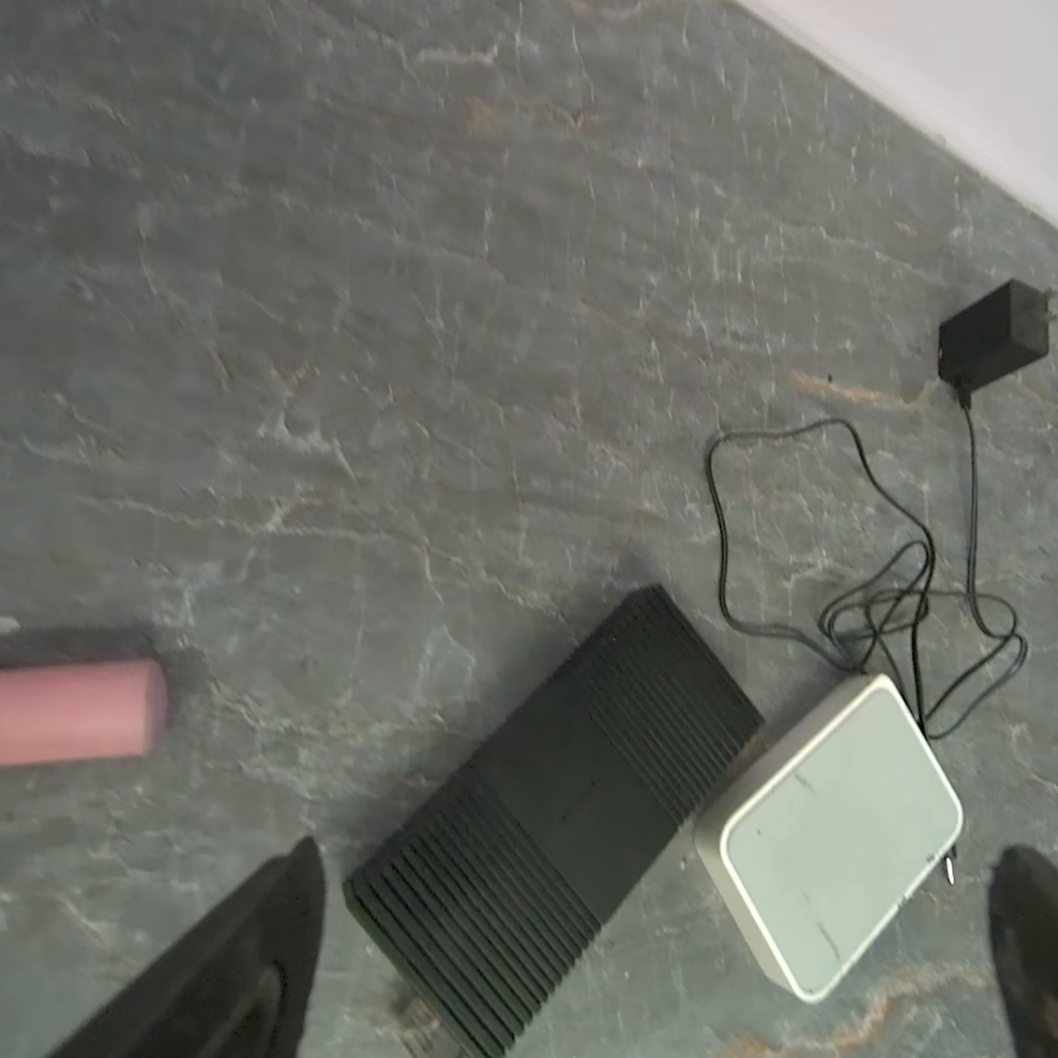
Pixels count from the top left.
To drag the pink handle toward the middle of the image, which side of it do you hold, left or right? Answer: right
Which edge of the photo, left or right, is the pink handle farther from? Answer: right
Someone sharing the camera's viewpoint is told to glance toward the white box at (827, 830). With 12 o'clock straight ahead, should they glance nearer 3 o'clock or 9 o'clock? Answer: 3 o'clock
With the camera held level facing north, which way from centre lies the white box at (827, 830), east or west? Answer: east
